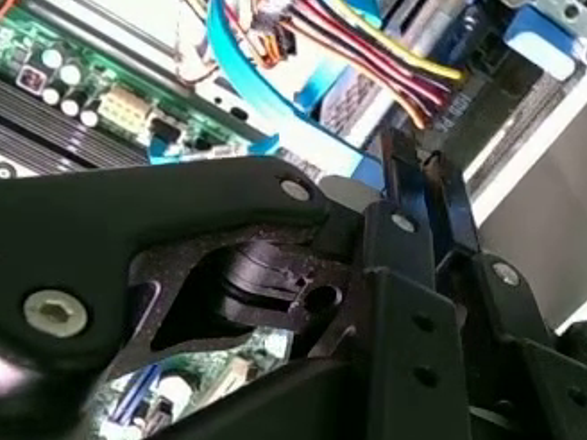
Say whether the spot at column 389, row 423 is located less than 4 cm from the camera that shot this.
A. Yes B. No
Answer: B
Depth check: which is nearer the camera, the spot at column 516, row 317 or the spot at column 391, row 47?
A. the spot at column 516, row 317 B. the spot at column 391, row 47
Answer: A
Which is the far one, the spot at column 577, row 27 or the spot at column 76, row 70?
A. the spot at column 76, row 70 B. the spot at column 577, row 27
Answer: A
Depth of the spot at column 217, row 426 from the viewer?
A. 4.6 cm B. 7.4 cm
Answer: B
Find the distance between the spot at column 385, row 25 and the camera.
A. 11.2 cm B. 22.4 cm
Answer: B
